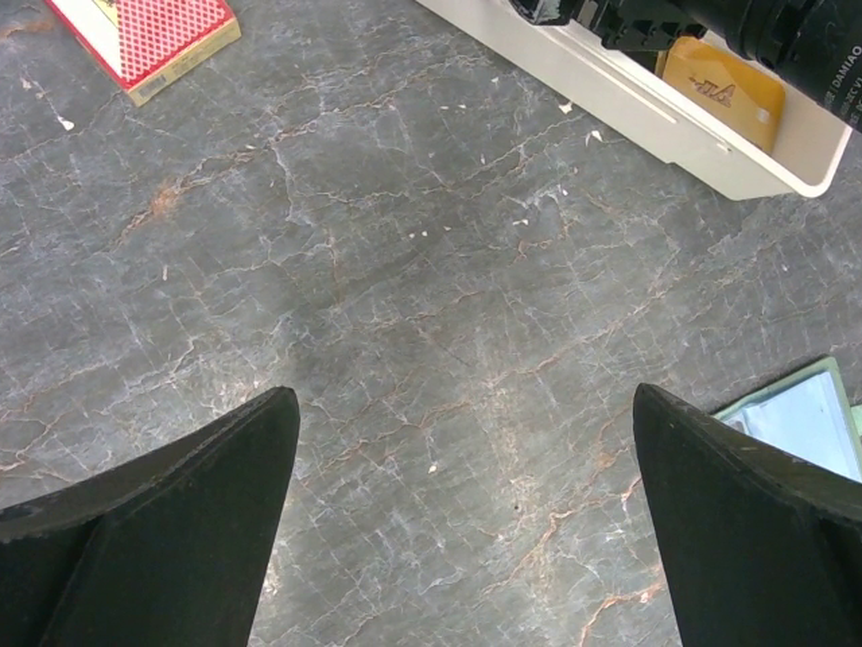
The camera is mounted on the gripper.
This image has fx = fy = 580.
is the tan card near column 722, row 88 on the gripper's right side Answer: yep
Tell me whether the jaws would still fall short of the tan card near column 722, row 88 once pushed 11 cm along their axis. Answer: yep
